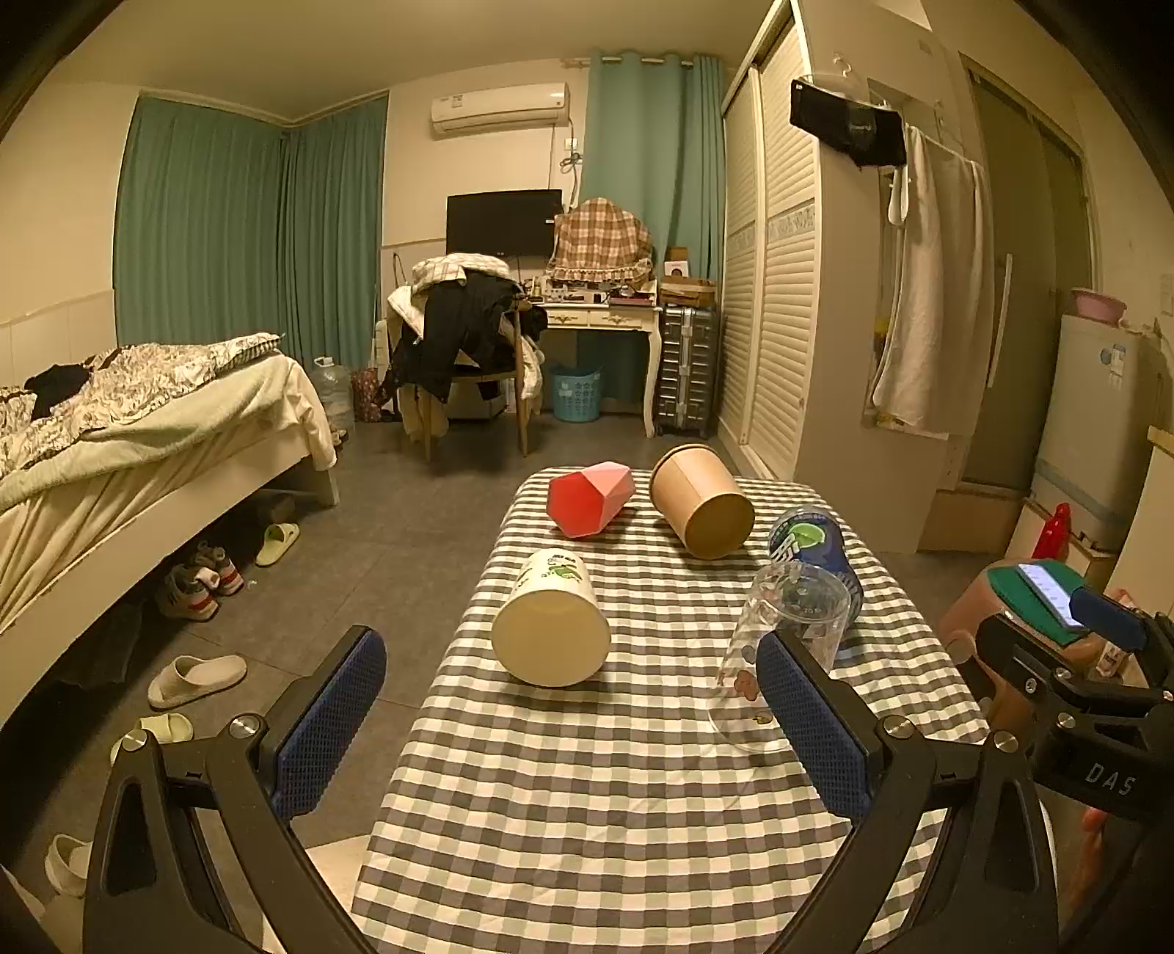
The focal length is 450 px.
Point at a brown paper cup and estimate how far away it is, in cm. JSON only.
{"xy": [701, 511], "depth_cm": 38.6}
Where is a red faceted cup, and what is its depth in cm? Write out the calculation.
Location: (591, 497)
Endpoints: (581, 469), (601, 531)
Size in pixels = √((601 − 581)² + (531 − 469)²) = 65 px
True size ≈ 6.2 cm
Depth = focal length × true size / size in pixels = 450 × 6.2 / 65 = 42.9 cm
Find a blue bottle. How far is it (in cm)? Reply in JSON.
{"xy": [815, 547], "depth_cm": 30.7}
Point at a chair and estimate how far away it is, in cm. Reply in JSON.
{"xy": [522, 404], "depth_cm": 200.3}
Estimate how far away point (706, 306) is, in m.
2.214
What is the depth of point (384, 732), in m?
0.756
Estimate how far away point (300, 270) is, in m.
2.773
